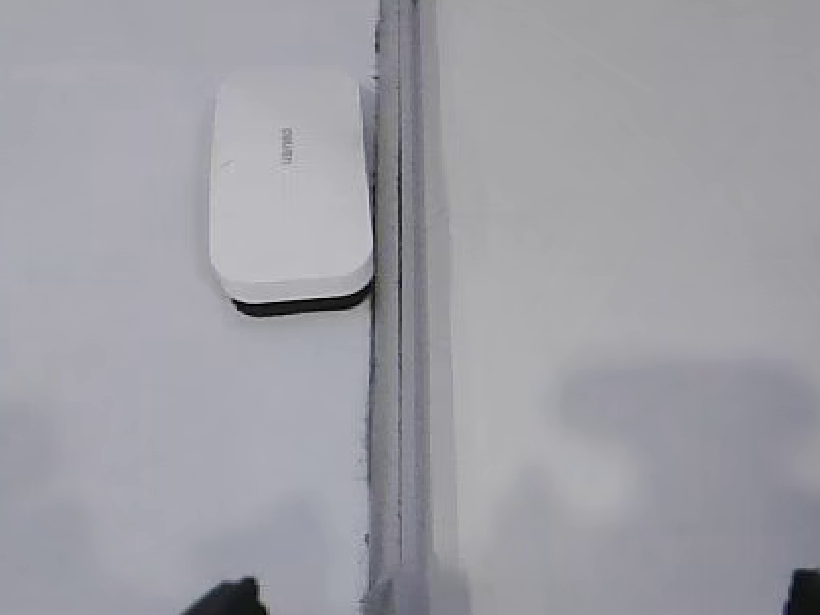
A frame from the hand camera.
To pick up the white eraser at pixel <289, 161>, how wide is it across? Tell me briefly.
To grasp the white eraser at pixel <289, 161>, the gripper must open about 6.4 centimetres.
